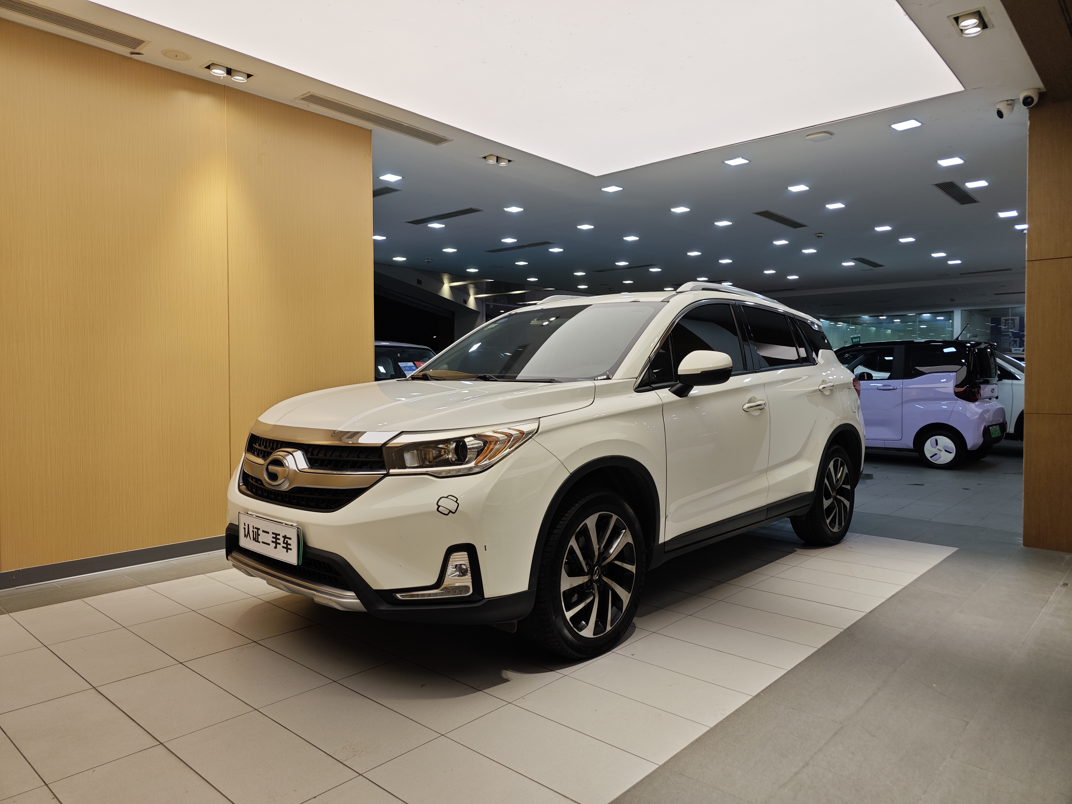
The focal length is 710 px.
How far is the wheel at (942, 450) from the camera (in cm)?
889.5
